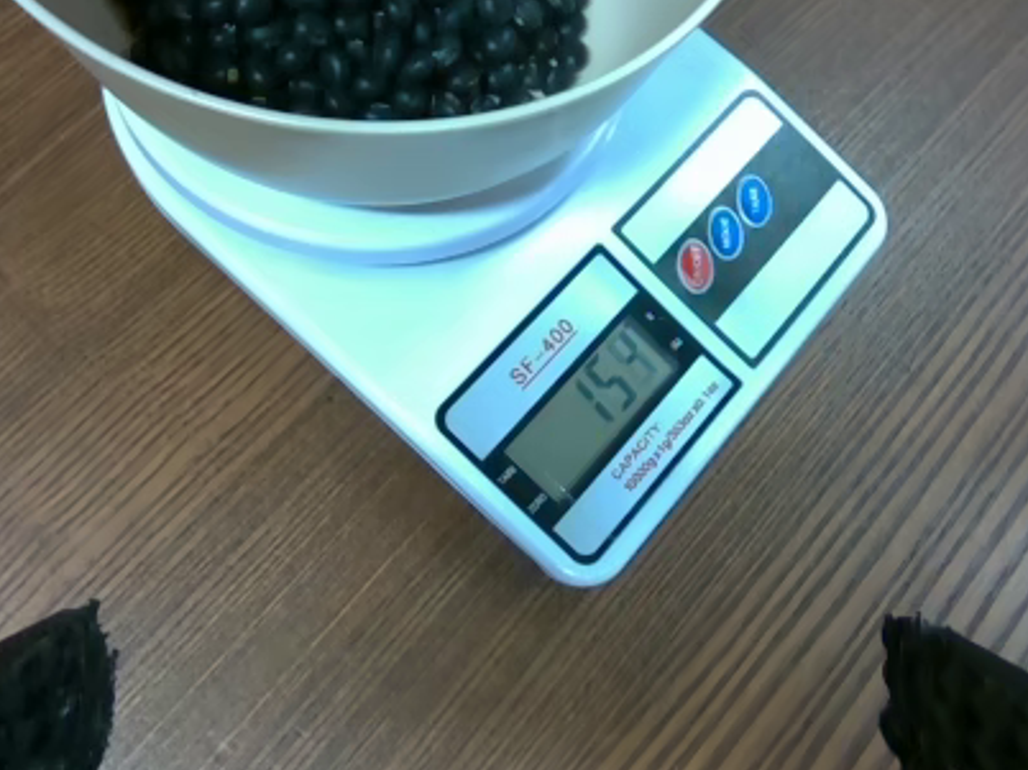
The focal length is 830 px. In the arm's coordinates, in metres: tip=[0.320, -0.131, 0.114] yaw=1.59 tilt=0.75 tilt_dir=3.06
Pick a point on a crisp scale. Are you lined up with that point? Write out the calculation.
Crisp scale: at (576, 392)
Where the gripper would land if lowered vertically: (464, 633)
Error right in the picture ~ 0.027 m
Error up in the picture ~ 0.061 m
Picture right, in the arm's axes = (cos(yaw), sin(yaw)) = (cos(1.59), sin(1.59)) = (-0.019, 1.000)
Picture up, in the arm's axes = (-sin(yaw), cos(yaw)) = (-1.000, -0.019)
Move = error right * picture right + error up * picture up = 0.027 * (-0.019, 1.000) + 0.061 * (-1.000, -0.019) = (-0.062, 0.026) m
New position = tip + move = (0.320, -0.131) + (-0.062, 0.026) = (0.258, -0.105) m
Distance to move = sqrt((-0.062)**2 + 0.026**2) = 0.067 m
Lined up (within 0.02 m)? 0.067 >= 0.02, so no
